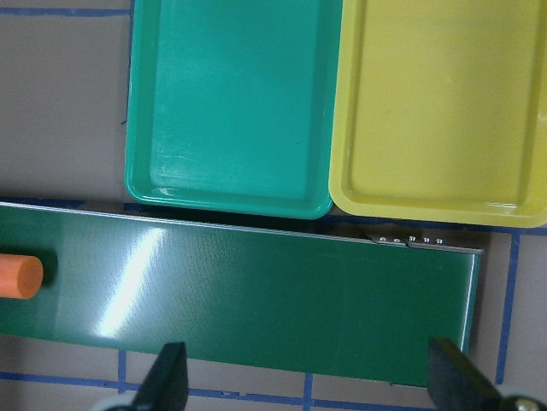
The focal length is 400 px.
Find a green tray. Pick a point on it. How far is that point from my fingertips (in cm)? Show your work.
Where the fingertips would meet: at (304, 348), depth ≈ 16.0 cm
Green tray: at (232, 87), depth ≈ 48.3 cm
Forward = object depth − fingertip depth = 48.3 − 16.0 = 32.3 cm
Right of the fingertips ≈ -6.3 cm
Down from the fingertips ≈ -20.0 cm
Distance = √(forward² + right² + down²) = √(32.3² + (-6.3)² + (-20.0)²) = 38.5 cm
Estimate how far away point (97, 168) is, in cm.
50.3
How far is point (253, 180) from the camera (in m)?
0.491
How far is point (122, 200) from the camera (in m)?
0.505
